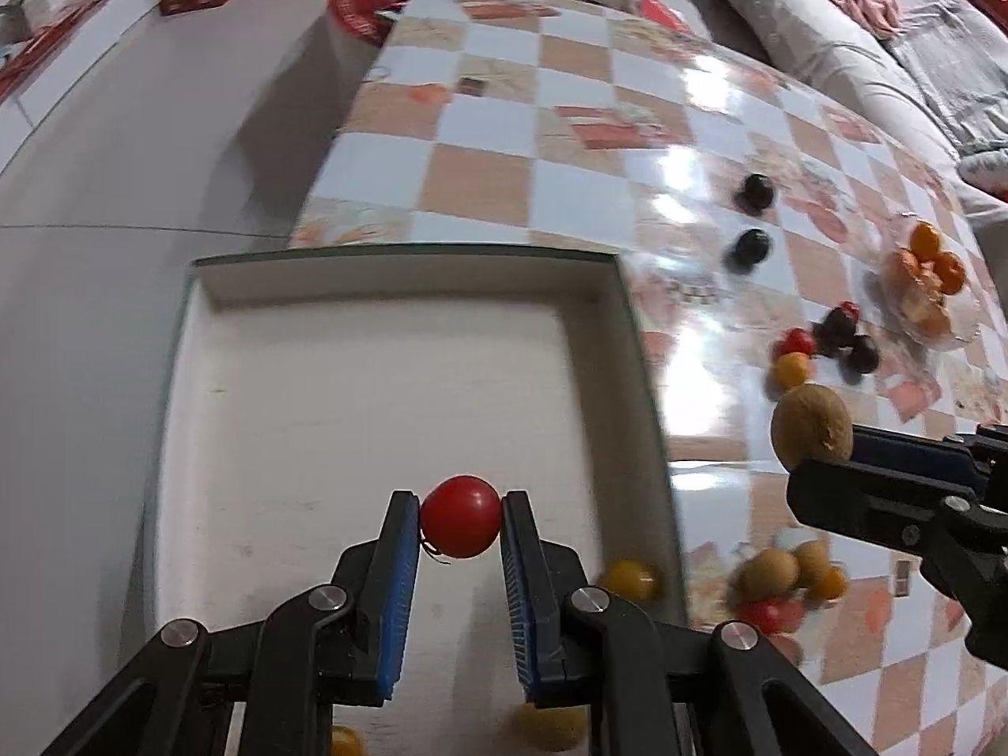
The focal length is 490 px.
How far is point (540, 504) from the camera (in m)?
0.205
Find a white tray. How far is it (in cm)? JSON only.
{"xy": [376, 345], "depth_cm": 22.9}
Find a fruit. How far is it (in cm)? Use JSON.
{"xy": [811, 430], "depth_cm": 10.4}
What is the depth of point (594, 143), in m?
0.306
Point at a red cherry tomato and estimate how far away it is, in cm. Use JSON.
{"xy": [461, 515], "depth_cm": 11.2}
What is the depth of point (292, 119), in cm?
107.3
